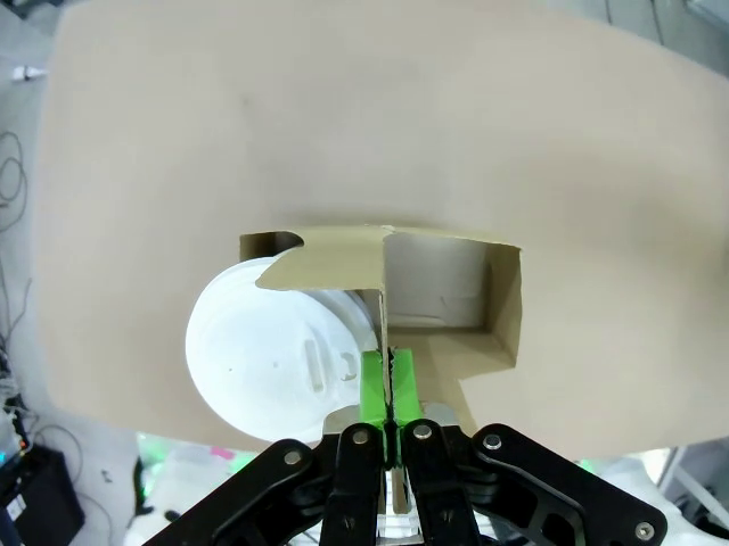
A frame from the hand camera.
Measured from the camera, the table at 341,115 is 16.9in away.
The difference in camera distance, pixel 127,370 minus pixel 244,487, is 15.3in.
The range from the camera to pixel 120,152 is 17.1in.
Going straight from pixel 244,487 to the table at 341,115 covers 16.1in.
